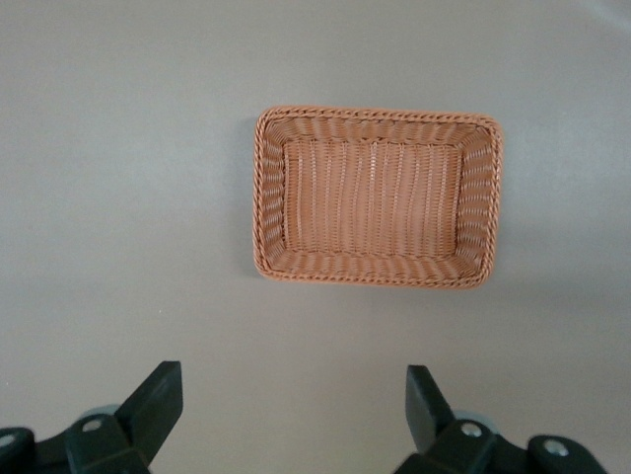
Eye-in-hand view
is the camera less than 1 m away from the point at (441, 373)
Yes.
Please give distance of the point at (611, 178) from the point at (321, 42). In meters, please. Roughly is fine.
0.49
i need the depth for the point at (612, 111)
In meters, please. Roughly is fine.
0.57
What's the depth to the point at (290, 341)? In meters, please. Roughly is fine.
0.63
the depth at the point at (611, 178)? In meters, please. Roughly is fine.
0.59
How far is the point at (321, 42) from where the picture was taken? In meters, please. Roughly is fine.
0.57
